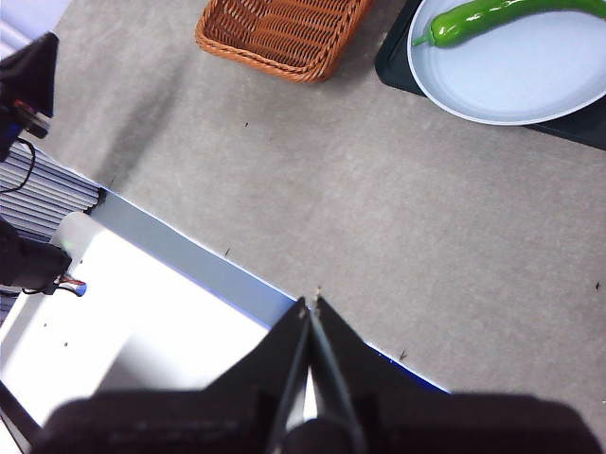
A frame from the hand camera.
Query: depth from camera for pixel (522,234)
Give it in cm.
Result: approximately 36.1 cm
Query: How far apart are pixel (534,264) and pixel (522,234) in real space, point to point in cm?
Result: approximately 2.7 cm
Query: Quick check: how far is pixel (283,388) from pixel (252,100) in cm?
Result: approximately 47.8 cm
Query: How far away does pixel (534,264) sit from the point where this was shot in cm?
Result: approximately 35.1 cm
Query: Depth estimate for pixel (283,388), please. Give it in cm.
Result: approximately 8.0 cm
